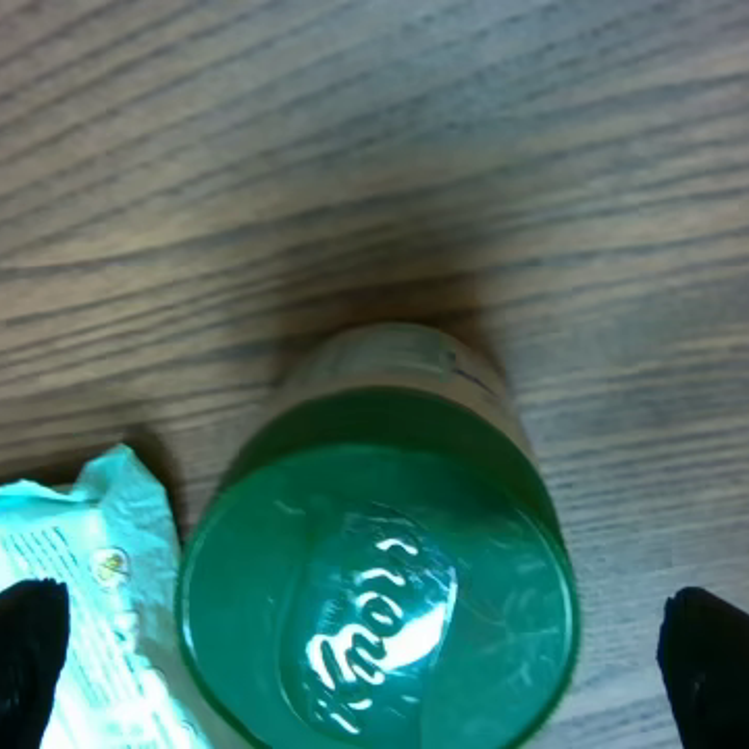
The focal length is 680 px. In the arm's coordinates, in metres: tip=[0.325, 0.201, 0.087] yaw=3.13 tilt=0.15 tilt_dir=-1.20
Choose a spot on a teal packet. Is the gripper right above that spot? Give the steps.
Teal packet: pixel (88, 537)
Going straight down, the gripper lands at: (369, 575)
Offset right in the picture ≈ -0.076 m
Offset up in the picture ≈ -0.030 m (measured parallel to the ground, though from here the point appears above the landing spot)
Picture right, in the arm's axes = (cos(yaw), sin(yaw)) = (cos(3.13), sin(3.13)) = (-1.000, 0.012)
Picture up, in the arm's axes = (-sin(yaw), cos(yaw)) = (-0.012, -1.000)
Move = offset right × picture right + offset up × picture up = -0.076 × (-1.000, 0.012) + (-0.030) × (-0.012, -1.000) = (0.076, 0.029) m
Goal = tip + move = (0.325, 0.201) + (0.076, 0.029) = (0.401, 0.230) m
Length of the move = √(0.076² + 0.029²) = 0.081 m
Lined up (within 0.02 m)? 0.081 ≥ 0.02, so no
